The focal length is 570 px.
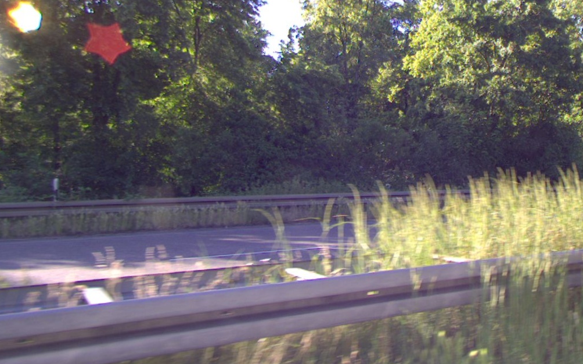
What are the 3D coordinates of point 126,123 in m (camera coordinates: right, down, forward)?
(-5.40, -1.89, 19.54)

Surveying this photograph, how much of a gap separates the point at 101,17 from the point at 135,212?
21.5 feet

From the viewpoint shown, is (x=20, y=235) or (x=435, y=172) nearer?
(x=20, y=235)

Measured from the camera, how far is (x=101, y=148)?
64.2 ft

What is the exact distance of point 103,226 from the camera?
14.0 meters

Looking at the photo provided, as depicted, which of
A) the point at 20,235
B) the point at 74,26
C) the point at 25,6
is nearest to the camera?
the point at 20,235

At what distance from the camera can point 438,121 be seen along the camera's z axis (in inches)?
848

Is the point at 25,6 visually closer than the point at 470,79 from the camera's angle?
Yes

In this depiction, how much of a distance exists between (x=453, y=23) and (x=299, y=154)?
8812mm

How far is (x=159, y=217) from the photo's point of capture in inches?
573

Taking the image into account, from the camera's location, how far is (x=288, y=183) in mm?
17372

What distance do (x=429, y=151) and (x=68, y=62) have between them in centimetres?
1206

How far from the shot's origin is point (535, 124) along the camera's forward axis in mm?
24410

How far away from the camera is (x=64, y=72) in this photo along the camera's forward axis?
1724 cm

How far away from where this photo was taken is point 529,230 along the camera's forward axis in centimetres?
423

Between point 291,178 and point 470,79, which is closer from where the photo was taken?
point 291,178

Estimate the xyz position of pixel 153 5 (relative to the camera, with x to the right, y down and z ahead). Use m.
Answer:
(-3.80, -4.72, 16.08)

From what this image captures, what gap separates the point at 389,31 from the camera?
47390 millimetres

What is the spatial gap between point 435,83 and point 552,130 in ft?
19.7

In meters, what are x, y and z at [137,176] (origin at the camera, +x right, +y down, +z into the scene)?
(-5.00, -0.19, 19.49)

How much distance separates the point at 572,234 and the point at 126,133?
16808 mm

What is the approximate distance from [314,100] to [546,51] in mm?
10728

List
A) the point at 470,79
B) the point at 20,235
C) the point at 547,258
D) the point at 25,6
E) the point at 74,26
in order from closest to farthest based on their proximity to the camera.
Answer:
the point at 547,258
the point at 20,235
the point at 25,6
the point at 74,26
the point at 470,79
